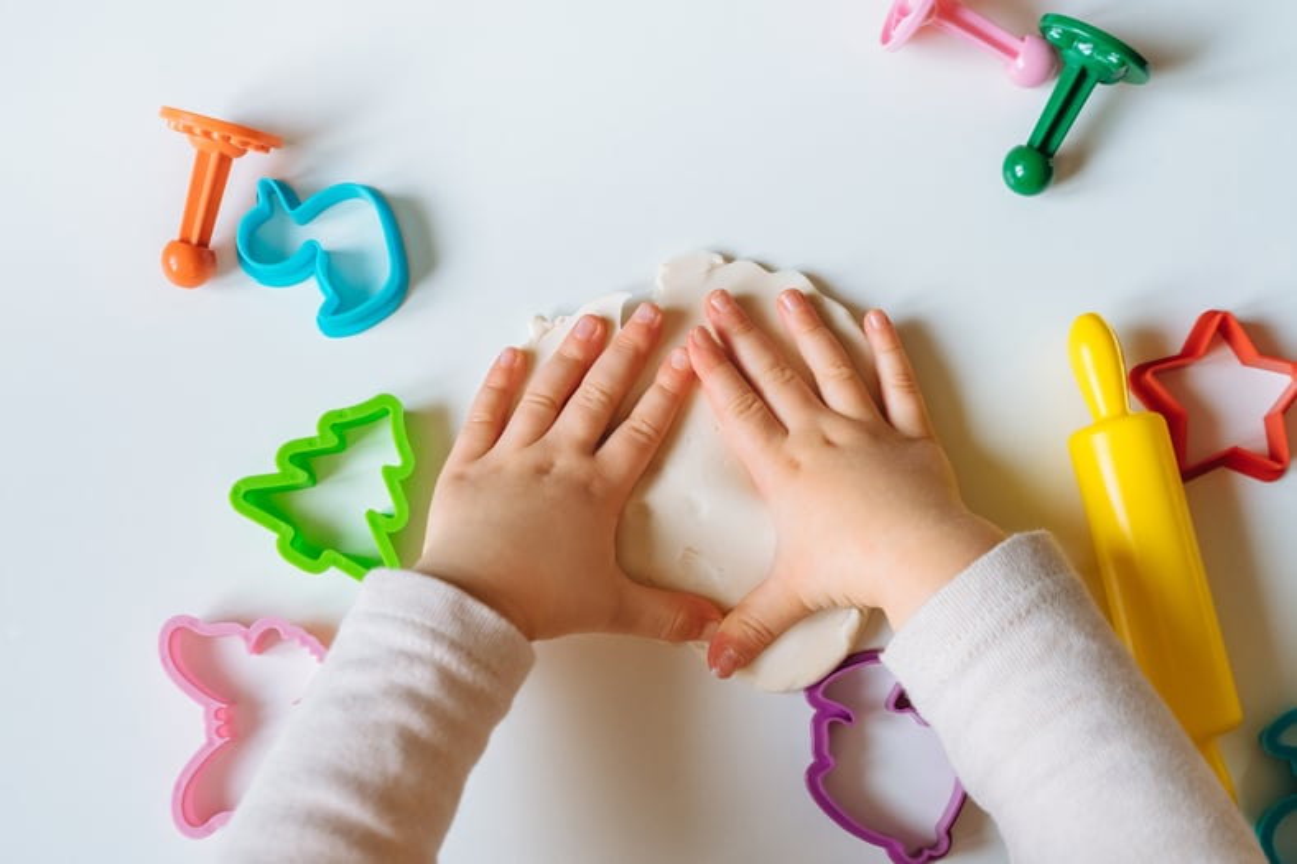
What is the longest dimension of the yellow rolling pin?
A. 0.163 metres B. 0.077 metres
A.
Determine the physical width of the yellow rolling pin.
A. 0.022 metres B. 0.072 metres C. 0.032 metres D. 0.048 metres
C.
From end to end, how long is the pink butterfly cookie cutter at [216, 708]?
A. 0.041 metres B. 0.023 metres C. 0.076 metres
C.
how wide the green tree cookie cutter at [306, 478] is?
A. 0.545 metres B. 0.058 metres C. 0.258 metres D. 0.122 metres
B.
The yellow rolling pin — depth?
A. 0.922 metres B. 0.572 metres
B.
